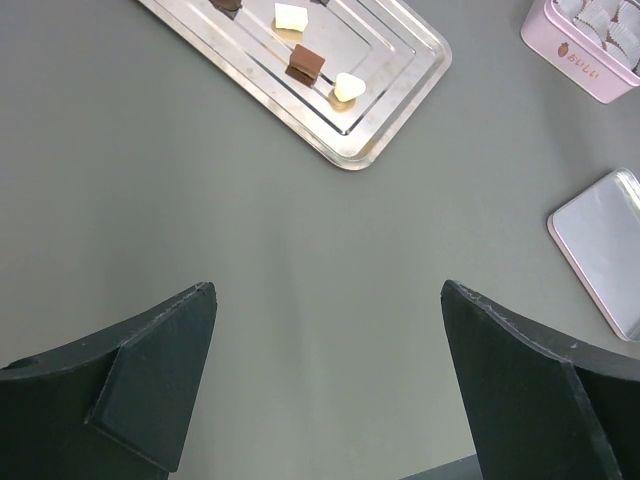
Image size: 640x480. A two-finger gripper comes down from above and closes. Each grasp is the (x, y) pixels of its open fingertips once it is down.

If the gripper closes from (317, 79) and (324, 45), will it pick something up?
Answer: No

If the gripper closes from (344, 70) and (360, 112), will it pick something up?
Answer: Yes

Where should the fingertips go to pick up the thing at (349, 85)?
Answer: [[316, 87], [377, 96]]

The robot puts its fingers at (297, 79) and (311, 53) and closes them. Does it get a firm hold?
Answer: Yes

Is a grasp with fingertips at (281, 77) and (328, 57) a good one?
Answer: Yes

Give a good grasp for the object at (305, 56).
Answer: [[292, 42], [314, 91]]

